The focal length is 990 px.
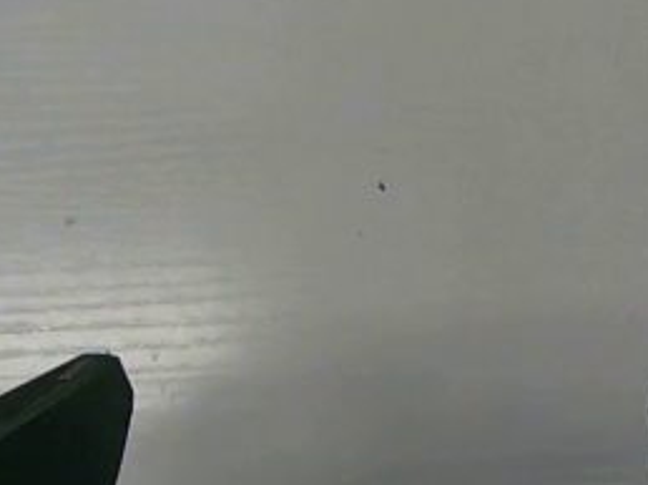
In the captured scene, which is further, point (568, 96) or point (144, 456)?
point (568, 96)

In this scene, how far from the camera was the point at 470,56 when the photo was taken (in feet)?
0.94

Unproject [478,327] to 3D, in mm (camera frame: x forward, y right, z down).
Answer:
(276, 44, 24)

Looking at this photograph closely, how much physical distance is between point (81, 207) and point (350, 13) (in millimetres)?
93

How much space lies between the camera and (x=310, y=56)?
283mm

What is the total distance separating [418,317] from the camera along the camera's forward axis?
27.5 cm

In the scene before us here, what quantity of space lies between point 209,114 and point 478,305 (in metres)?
0.09

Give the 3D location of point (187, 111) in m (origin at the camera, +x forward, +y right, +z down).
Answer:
(0.278, -0.037, -0.036)

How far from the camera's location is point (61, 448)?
131 mm

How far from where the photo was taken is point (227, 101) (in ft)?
0.92

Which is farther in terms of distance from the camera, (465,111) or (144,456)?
(465,111)

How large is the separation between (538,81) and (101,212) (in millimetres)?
130

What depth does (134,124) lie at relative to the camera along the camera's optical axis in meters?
0.28

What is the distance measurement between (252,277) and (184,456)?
5.1cm

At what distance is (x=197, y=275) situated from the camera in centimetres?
27.2

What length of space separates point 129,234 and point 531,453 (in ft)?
0.41

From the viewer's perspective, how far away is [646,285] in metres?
0.28

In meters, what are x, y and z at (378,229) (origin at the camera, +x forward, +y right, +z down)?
(0.278, 0.016, -0.003)

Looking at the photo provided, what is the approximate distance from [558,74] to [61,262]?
151mm

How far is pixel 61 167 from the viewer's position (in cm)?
27.4
